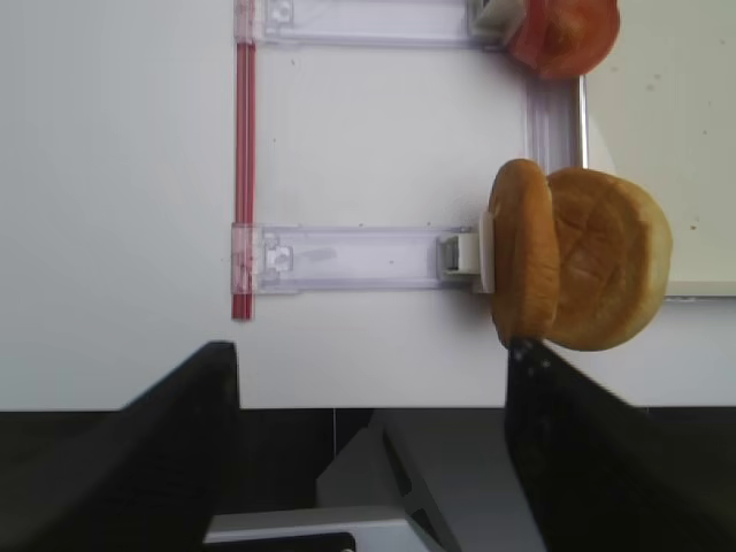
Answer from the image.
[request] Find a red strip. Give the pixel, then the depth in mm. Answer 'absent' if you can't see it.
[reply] column 244, row 171, 313 mm
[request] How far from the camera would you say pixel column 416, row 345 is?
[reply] 313 mm
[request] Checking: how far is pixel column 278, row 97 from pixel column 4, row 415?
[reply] 222 mm
